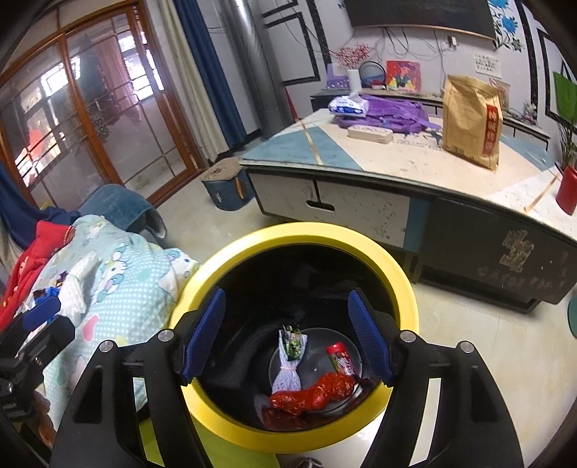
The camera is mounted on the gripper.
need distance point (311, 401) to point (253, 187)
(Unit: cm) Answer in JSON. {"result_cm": 75}
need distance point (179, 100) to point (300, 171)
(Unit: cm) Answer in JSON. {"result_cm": 174}
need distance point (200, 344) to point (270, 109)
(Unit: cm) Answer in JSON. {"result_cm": 230}
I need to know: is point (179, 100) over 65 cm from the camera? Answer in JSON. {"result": true}
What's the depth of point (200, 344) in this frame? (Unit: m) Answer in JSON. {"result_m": 0.08}
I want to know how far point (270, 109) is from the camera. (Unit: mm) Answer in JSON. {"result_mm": 1953}
